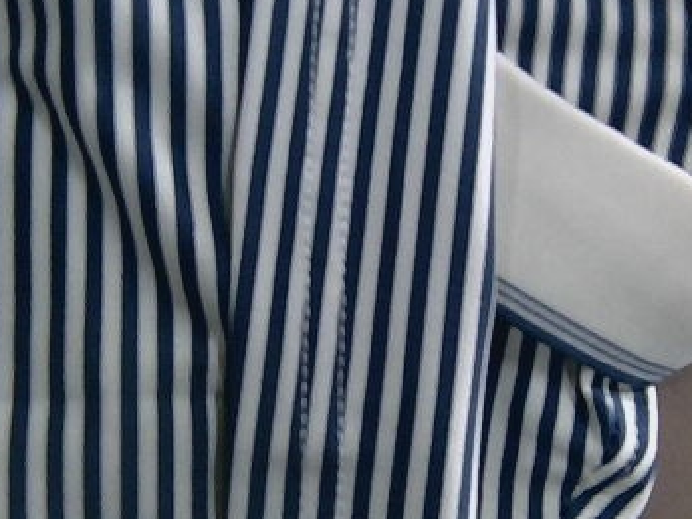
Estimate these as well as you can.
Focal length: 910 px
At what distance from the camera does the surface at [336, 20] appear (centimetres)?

17.9

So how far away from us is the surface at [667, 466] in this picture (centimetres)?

19.1

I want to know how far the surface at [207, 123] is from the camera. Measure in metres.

0.180

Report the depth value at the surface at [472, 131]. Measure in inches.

7.0

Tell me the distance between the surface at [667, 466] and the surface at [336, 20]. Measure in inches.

4.5

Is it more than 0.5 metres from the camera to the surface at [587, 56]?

no

